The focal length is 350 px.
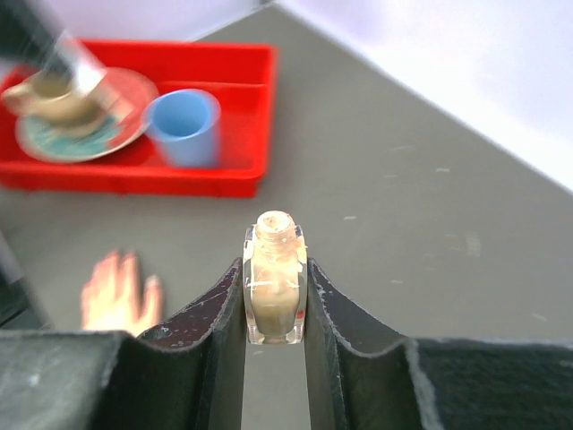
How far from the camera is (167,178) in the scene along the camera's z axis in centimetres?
47.0

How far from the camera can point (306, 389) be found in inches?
15.99

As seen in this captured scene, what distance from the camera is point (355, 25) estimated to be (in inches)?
28.52

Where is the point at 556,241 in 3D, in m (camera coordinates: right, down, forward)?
(0.398, 0.034, 0.510)

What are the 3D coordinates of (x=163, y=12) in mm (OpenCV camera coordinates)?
(-263, -438, 742)

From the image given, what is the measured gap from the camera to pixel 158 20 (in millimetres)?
746

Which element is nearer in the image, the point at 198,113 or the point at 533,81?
the point at 198,113

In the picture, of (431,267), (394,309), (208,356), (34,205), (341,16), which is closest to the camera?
(208,356)

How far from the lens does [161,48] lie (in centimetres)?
61.5

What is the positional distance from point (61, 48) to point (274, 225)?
186 mm

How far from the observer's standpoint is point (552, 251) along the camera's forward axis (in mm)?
502

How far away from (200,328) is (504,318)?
1.612 feet

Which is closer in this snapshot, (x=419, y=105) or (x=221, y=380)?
(x=221, y=380)

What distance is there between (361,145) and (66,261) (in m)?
0.49

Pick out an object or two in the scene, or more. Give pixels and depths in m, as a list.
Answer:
- blue cup (185, 125): 0.500 m
- open tan polish bottle (274, 285): 0.109 m
- plate (64, 144): 0.570 m

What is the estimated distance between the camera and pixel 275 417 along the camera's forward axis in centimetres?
39.1

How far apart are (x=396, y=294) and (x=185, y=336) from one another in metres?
0.43

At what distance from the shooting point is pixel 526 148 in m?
0.59
